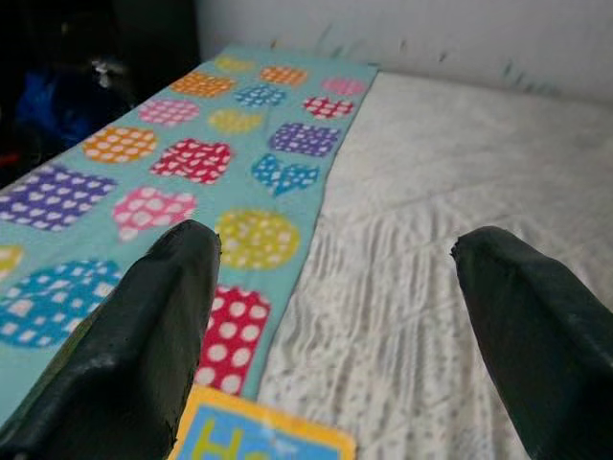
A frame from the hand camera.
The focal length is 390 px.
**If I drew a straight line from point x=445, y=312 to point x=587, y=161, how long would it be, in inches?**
Best guess: 24.6 inches.

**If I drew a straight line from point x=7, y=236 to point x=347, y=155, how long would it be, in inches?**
Best guess: 23.3 inches.

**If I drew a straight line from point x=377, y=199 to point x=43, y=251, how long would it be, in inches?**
Best guess: 20.4 inches.

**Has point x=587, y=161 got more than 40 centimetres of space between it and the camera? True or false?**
True

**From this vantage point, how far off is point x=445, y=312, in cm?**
That's 48.5 centimetres.

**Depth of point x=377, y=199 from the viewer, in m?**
The depth is 0.675 metres.

